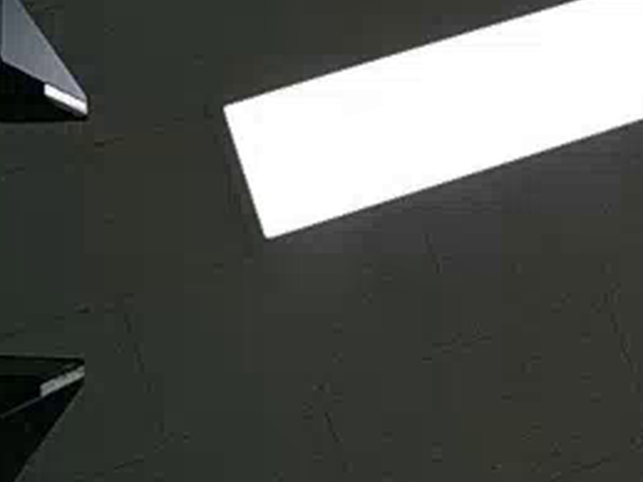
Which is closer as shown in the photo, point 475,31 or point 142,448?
point 142,448

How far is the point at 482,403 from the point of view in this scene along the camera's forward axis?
1025 millimetres

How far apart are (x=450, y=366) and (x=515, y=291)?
193 millimetres

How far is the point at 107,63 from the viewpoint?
3.371 ft

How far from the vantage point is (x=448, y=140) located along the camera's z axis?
1.063 meters

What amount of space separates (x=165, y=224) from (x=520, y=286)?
27.37 inches

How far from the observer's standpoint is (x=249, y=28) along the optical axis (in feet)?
3.452

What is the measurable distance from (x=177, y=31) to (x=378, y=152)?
0.462 meters

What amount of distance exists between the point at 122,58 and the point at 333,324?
65.7cm

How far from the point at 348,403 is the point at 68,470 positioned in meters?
0.526

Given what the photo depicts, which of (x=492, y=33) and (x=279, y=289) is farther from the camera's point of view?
(x=492, y=33)

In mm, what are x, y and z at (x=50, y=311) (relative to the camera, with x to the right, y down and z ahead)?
(-503, 132, 984)

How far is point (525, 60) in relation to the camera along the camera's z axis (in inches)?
42.96

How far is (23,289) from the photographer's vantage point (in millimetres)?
984

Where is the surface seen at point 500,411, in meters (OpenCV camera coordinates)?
(0.341, 0.325, 1.026)

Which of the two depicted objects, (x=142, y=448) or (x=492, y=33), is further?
(x=492, y=33)

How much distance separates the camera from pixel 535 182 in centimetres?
106.9

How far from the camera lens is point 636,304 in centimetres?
106.4

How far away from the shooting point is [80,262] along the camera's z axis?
0.995m

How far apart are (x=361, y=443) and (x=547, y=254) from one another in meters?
0.513

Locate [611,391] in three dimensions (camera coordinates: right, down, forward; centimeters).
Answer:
(56.4, 29.2, 104.5)
